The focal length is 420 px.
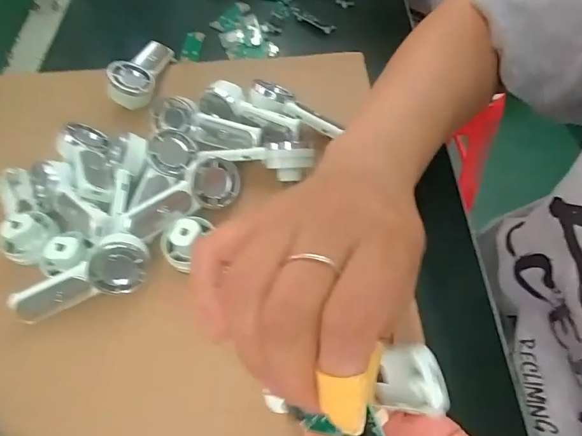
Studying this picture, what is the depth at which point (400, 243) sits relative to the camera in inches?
5.66

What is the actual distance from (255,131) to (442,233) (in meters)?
0.17

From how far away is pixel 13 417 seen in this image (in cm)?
25.9

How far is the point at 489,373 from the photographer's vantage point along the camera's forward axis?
27.4cm

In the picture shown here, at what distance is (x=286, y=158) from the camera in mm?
316

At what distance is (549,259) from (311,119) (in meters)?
0.20

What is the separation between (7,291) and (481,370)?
0.33 m

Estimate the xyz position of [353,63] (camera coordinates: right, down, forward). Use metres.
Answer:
(0.063, -0.156, 0.422)

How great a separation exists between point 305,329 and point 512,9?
0.25m

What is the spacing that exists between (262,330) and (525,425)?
0.22 m

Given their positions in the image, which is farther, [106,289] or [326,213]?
[106,289]

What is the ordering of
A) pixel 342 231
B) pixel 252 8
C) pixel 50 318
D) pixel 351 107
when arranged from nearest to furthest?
pixel 342 231 < pixel 50 318 < pixel 351 107 < pixel 252 8

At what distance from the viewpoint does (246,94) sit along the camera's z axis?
35.9 centimetres

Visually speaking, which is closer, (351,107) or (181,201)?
(181,201)

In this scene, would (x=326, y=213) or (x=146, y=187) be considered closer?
(x=326, y=213)

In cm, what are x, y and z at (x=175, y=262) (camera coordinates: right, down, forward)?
(-8.2, 3.2, 29.5)

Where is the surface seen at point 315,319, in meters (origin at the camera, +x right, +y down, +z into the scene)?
(0.008, 0.031, 0.129)

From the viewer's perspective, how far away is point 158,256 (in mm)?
298

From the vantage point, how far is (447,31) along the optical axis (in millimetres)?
295

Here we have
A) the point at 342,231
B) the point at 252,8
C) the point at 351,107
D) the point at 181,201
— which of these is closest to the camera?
the point at 342,231

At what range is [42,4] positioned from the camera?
507 millimetres

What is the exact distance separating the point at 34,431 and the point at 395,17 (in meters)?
0.49

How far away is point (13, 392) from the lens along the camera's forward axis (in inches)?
10.52
